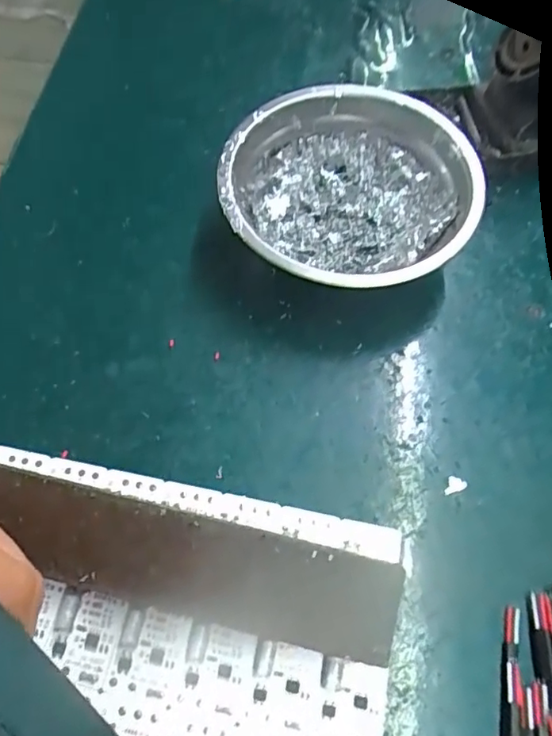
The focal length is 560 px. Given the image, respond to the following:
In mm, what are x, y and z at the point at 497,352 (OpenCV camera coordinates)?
(110, -8, 280)

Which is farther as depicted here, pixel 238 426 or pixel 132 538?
pixel 238 426

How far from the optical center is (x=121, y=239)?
11.91 inches

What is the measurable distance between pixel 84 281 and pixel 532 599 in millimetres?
253

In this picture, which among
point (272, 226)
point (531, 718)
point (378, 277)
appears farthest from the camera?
point (272, 226)

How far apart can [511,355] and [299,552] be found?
0.149 metres

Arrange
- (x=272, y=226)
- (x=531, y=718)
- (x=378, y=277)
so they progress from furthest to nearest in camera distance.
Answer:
(x=272, y=226)
(x=378, y=277)
(x=531, y=718)

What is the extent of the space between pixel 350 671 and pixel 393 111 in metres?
0.273

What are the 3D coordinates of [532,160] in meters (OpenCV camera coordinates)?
(0.152, -0.123, 0.333)

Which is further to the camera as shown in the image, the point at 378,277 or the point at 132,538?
the point at 378,277

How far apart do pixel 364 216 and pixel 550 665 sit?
0.736 feet

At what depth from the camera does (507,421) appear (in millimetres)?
261

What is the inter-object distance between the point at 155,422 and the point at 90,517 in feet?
0.182

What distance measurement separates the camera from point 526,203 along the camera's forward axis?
33.1cm

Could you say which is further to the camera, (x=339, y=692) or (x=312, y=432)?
(x=312, y=432)

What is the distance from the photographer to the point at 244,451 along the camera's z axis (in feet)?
0.823

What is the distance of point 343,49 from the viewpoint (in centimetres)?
39.9

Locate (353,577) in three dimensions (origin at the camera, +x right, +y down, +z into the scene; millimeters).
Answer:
(28, 76, 205)

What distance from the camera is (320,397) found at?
26.5 centimetres

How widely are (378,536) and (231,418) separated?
83 mm

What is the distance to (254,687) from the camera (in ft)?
0.675

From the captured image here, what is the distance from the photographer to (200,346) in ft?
0.893

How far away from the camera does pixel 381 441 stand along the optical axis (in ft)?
0.834
